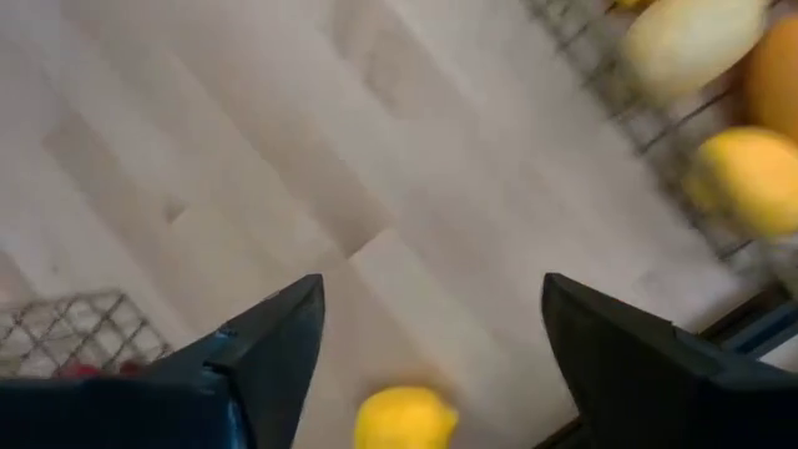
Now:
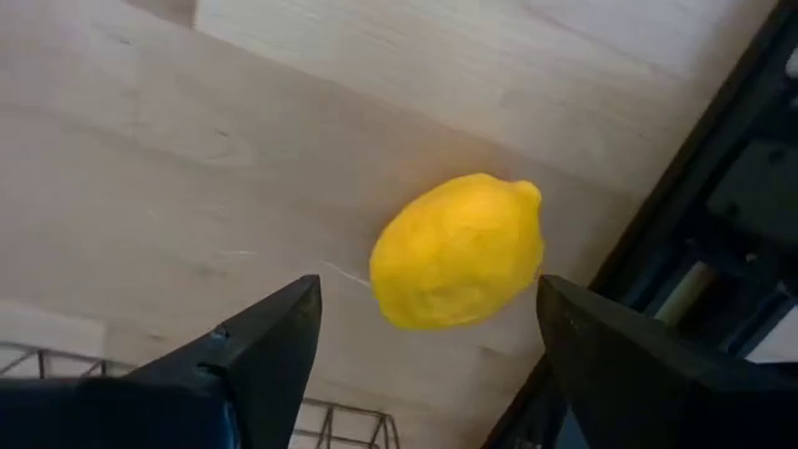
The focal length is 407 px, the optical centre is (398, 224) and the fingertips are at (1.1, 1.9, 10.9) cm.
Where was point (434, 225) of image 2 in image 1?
[393, 419]
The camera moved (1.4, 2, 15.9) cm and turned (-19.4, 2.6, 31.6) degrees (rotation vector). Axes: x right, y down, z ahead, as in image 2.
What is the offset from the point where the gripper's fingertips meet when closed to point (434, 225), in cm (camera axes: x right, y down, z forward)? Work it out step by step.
In image 1: (393, 419)
Lens distortion: small, but the point shifts too little to triangulate reliably
Depth by eye ≈ 13.0 cm
Right of the camera = (x − centre x) × depth / focal length = (434 − 398) × 13.0 / 407 = 1.1 cm
Down from the camera = (y − centre y) × depth / focal length = (225 − 224) × 13.0 / 407 = 0.0 cm
Offset = (right, down, depth) − fingertips = (1.1, 0.0, 13.0) − (1.1, 1.9, 10.9) = (0.0, -1.9, 2.1) cm
Between the fingers? no
